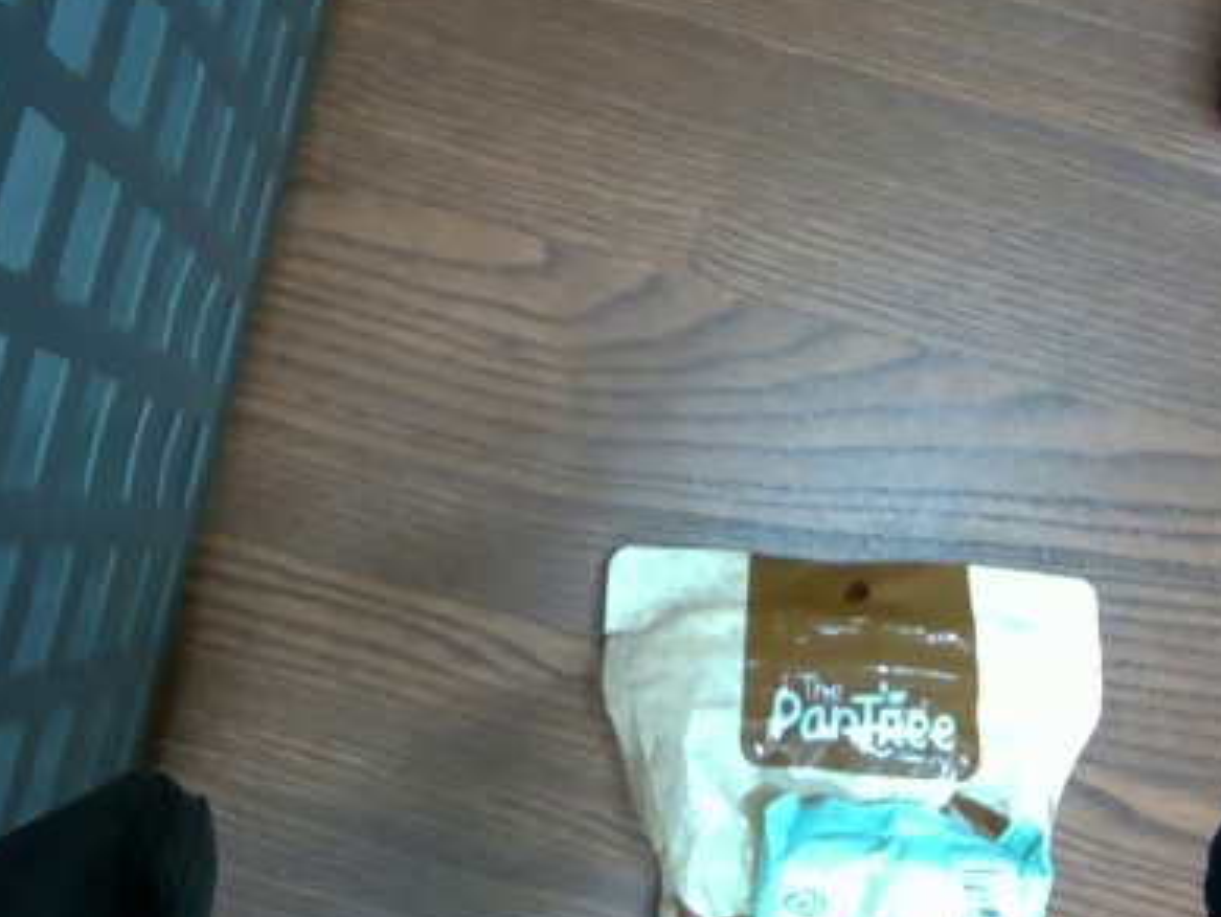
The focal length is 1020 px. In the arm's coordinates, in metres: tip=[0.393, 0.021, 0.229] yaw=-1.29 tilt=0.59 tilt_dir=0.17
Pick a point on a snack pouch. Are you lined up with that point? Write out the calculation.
Snack pouch: at (852, 705)
Going straight down, the gripper lands at: (631, 675)
Offset right in the picture ≈ 0.064 m
Offset up in the picture ≈ -0.007 m
Picture right, in the arm's axes = (cos(yaw), sin(yaw)) = (cos(-1.29), sin(-1.29)) = (0.277, -0.961)
Picture up, in the arm's axes = (-sin(yaw), cos(yaw)) = (0.961, 0.277)
Move = offset right * picture right + offset up * picture up = 0.064 * (0.277, -0.961) + (-0.007) * (0.961, 0.277) = (0.011, -0.063) m
Goal = tip + move = (0.393, 0.021) + (0.011, -0.063) = (0.404, -0.042) m
Distance to move = sqrt(0.011^2 + (-0.063)^2) = 0.064 m
Lined up (within 0.02 m)? 0.064 >= 0.02, so no
